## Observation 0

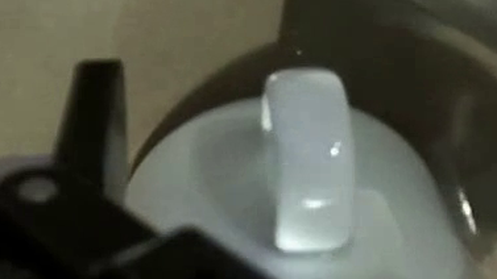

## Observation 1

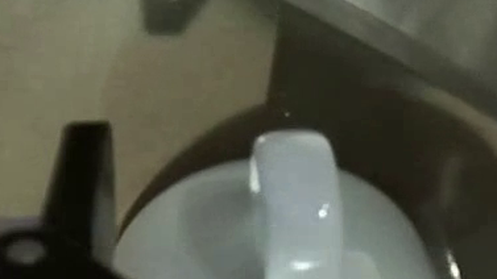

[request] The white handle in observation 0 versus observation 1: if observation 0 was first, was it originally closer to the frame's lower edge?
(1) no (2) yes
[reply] 1
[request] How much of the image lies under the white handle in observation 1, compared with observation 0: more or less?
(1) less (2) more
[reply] 1
